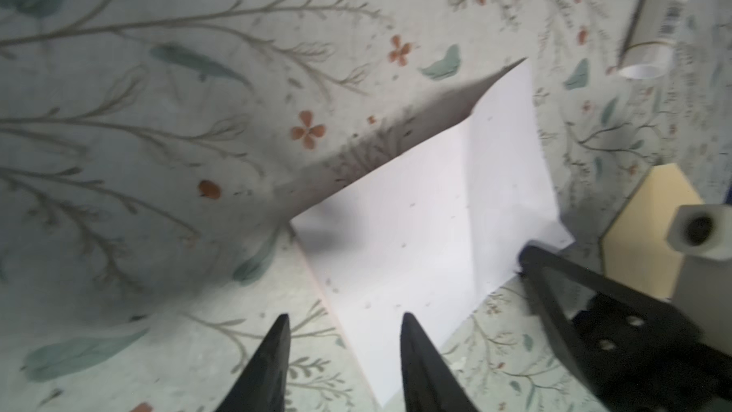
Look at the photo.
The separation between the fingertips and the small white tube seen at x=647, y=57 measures 11.1 inches.
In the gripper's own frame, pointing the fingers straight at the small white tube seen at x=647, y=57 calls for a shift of 8.9 inches to the right and 2.8 inches up.
